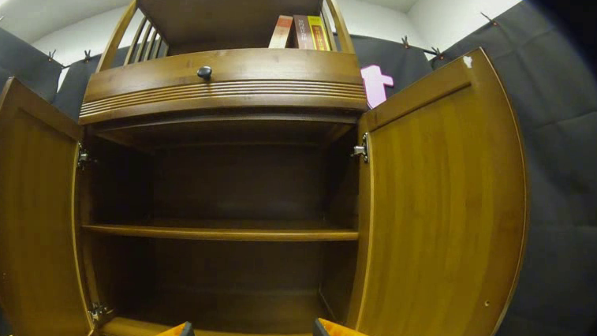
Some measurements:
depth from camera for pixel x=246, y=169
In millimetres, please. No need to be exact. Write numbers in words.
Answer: seven hundred fifty-four millimetres
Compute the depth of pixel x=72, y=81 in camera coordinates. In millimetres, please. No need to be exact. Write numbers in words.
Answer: nine hundred one millimetres
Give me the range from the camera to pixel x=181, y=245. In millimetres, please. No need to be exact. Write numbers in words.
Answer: six hundred ninety millimetres
